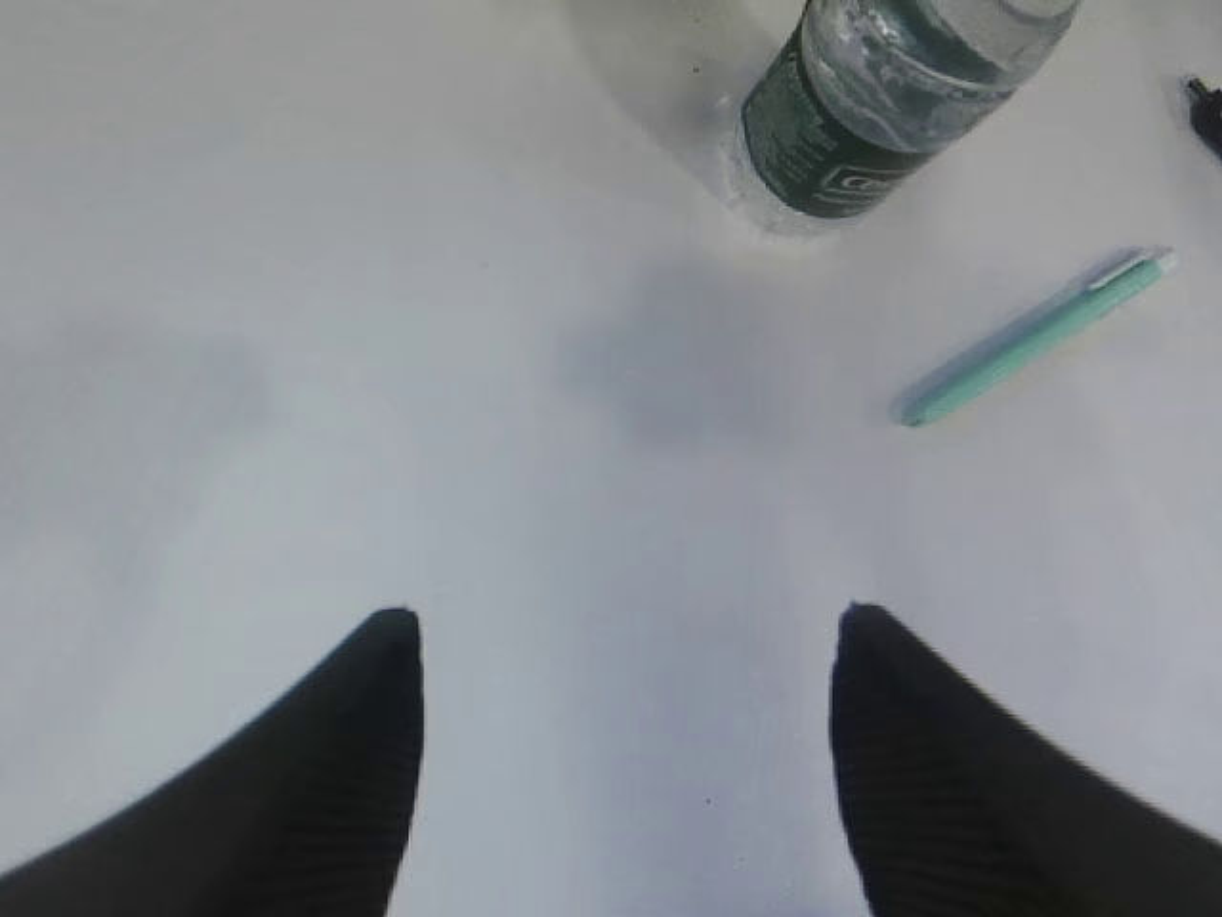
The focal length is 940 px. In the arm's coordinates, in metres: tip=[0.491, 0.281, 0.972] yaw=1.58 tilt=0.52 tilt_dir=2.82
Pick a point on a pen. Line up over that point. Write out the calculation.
Pen: at (1117, 285)
Spot straight below the gripper: (510, 596)
Error right in the image ~ 0.227 m
Error up in the image ~ 0.118 m
Image right, in the arm's axes = (cos(yaw), sin(yaw)) = (cos(1.58), sin(1.58)) = (-0.009, 1.000)
Image up, in the arm's axes = (-sin(yaw), cos(yaw)) = (-1.000, -0.009)
Move = error right * image right + error up * image up = 0.227 * (-0.009, 1.000) + 0.118 * (-1.000, -0.009) = (-0.120, 0.226) m
New position = tip + move = (0.491, 0.281) + (-0.120, 0.226) = (0.371, 0.507) m
Length of the move = sqrt((-0.120)**2 + 0.226**2) = 0.256 m
Lined up already (within 0.02 m)? 0.256 >= 0.02, so no
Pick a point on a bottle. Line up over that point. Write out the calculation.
Bottle: at (875, 85)
Spot straight below the gripper: (510, 596)
Error right in the image ~ 0.087 m
Error up in the image ~ 0.140 m
Image right, in the arm's axes = (cos(yaw), sin(yaw)) = (cos(1.58), sin(1.58)) = (-0.009, 1.000)
Image up, in the arm's axes = (-sin(yaw), cos(yaw)) = (-1.000, -0.009)
Move = error right * image right + error up * image up = 0.087 * (-0.009, 1.000) + 0.140 * (-1.000, -0.009) = (-0.141, 0.086) m
New position = tip + move = (0.491, 0.281) + (-0.141, 0.086) = (0.350, 0.367) m
Length of the move = sqrt((-0.141)**2 + 0.086**2) = 0.165 m
Lined up already (within 0.02 m)? 0.165 >= 0.02, so no
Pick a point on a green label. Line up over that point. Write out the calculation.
Green label: at (829, 172)
Spot straight below the gripper: (510, 596)
Error right in the image ~ 0.091 m
Error up in the image ~ 0.133 m
Image right, in the arm's axes = (cos(yaw), sin(yaw)) = (cos(1.58), sin(1.58)) = (-0.009, 1.000)
Image up, in the arm's axes = (-sin(yaw), cos(yaw)) = (-1.000, -0.009)
Move = error right * image right + error up * image up = 0.091 * (-0.009, 1.000) + 0.133 * (-1.000, -0.009) = (-0.134, 0.090) m
New position = tip + move = (0.491, 0.281) + (-0.134, 0.090) = (0.357, 0.371) m
Length of the move = sqrt((-0.134)**2 + 0.090**2) = 0.161 m
Lined up already (within 0.02 m)? 0.161 >= 0.02, so no
